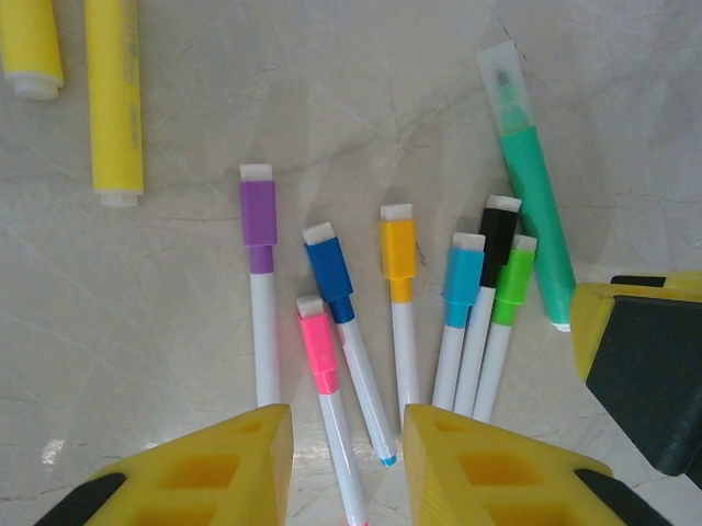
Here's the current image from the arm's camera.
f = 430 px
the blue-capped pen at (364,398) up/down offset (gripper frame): Down 60 mm.
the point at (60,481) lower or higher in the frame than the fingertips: Lower.
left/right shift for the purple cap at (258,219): Left 33 mm.
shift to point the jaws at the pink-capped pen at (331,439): Left 6 mm and down 77 mm.
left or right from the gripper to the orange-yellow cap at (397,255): Right.
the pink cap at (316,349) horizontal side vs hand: Left.
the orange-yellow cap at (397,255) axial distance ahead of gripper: 92 mm.
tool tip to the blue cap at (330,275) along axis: 83 mm.
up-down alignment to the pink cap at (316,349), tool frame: Down 33 mm.
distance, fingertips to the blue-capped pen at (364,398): 95 mm.
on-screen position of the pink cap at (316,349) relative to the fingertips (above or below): Above.
